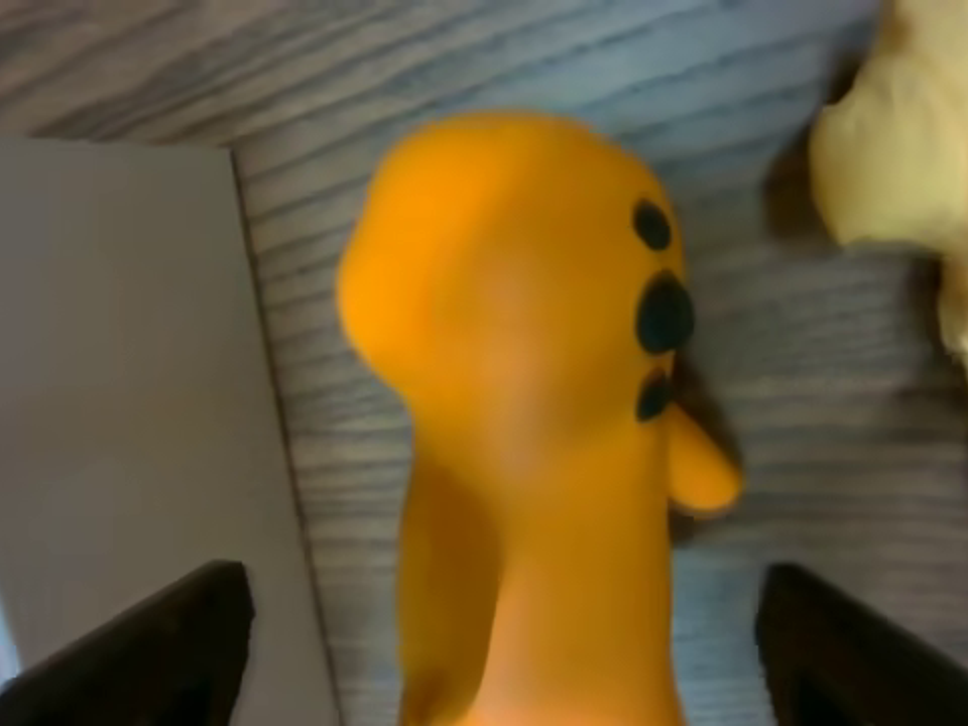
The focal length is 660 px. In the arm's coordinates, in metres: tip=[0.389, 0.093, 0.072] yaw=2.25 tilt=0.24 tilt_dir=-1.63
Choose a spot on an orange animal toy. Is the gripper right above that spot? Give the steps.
Orange animal toy: pixel (521, 384)
Going straight down, the gripper lands at: (510, 543)
Error right in the image ~ 0.001 m
Error up in the image ~ 0.027 m
Image right, in the arm's axes = (cos(yaw), sin(yaw)) = (cos(2.25), sin(2.25)) = (-0.628, 0.778)
Image up, in the arm's axes = (-sin(yaw), cos(yaw)) = (-0.778, -0.628)
Move = error right * image right + error up * image up = 0.001 * (-0.628, 0.778) + 0.027 * (-0.778, -0.628) = (-0.022, -0.016) m
New position = tip + move = (0.389, 0.093) + (-0.022, -0.016) = (0.367, 0.077) m
Length of the move = sqrt((-0.022)**2 + (-0.016)**2) = 0.027 m
Lined up (within 0.02 m)? 0.027 >= 0.02, so no
